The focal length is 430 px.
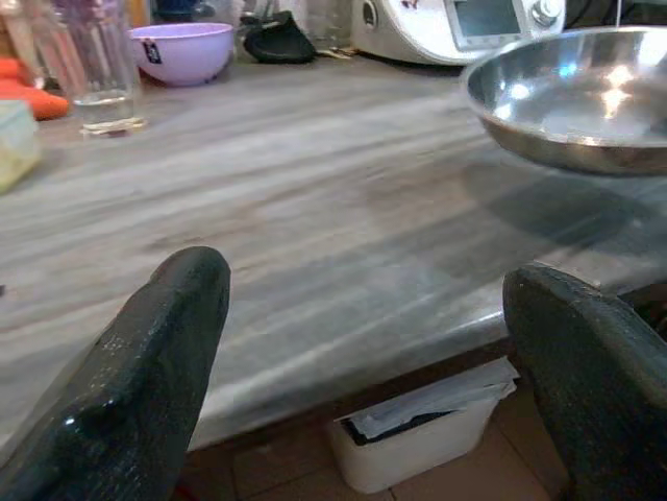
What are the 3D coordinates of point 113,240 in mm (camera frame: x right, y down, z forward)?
(-128, -6, 239)

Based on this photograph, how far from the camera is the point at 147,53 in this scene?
494 millimetres

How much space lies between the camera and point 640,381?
0.061m

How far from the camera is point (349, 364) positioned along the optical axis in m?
0.160

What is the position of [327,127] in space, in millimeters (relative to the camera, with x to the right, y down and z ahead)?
(-11, -111, 382)

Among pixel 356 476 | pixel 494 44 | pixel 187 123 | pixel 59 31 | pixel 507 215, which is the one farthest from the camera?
pixel 356 476

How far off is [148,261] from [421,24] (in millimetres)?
455

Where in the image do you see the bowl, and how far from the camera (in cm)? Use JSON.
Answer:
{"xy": [583, 99], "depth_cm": 26.4}

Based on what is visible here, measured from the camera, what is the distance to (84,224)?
25.5 cm

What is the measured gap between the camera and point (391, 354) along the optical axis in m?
0.164

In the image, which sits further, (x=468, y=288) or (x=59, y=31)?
(x=59, y=31)

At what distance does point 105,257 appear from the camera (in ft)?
0.738

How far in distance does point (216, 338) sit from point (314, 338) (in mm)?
81

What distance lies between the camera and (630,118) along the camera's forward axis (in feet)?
0.818

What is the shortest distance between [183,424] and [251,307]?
0.371 feet

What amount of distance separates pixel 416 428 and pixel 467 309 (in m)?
0.576

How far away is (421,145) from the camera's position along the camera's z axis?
0.337m

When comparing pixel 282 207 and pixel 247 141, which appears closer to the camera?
pixel 282 207
